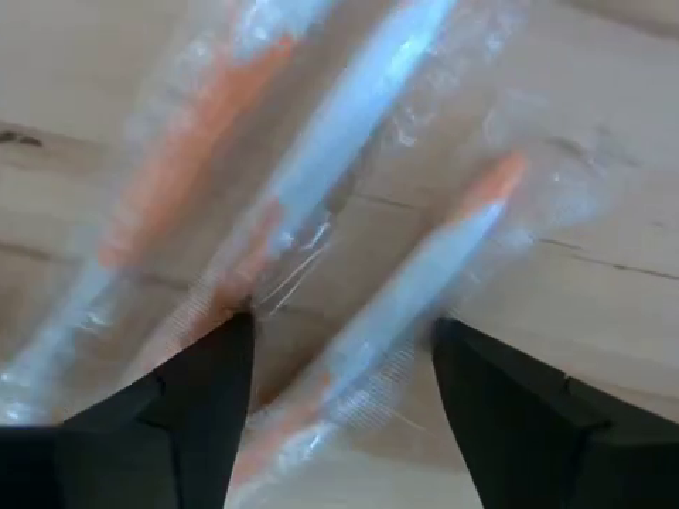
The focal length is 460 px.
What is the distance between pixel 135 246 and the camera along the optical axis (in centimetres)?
9.9

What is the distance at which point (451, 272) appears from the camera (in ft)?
0.353

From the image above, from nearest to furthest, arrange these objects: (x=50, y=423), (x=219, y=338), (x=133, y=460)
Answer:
(x=133, y=460), (x=219, y=338), (x=50, y=423)

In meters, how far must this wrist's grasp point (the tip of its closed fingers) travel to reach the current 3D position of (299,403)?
0.022

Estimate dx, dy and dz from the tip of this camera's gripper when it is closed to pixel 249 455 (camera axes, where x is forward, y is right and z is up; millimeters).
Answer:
(8, -25, -34)

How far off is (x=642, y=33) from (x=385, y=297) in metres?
0.074

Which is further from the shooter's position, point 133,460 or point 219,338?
point 219,338

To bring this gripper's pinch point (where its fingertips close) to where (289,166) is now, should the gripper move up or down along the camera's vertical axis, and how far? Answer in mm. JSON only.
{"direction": "up", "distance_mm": 37}

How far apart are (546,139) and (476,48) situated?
2.4 centimetres

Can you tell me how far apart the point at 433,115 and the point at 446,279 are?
1.44 inches

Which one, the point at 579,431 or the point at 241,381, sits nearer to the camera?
the point at 579,431

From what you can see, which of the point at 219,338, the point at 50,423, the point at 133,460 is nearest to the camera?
the point at 133,460

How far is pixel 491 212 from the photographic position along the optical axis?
0.104 m

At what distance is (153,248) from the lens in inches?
3.92

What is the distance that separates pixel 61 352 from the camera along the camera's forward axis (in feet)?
0.343

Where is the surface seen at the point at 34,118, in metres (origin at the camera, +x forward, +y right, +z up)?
(0.090, -0.063, 0.028)

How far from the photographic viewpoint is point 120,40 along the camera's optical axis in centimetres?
8.7

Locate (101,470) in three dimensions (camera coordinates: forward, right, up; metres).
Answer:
(0.040, -0.022, -0.020)

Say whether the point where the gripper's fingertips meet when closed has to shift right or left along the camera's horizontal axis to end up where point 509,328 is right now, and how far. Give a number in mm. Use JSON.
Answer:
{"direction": "right", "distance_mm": 39}

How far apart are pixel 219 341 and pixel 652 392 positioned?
10.9 cm

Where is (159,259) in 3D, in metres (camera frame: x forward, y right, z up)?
(0.100, -0.041, -0.001)

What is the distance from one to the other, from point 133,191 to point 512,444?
0.087 meters

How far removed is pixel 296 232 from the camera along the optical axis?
100mm

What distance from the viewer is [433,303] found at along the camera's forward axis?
4.31 inches

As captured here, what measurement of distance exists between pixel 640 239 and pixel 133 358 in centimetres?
12.1

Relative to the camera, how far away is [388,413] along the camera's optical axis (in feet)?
0.385

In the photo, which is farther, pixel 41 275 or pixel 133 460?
pixel 41 275
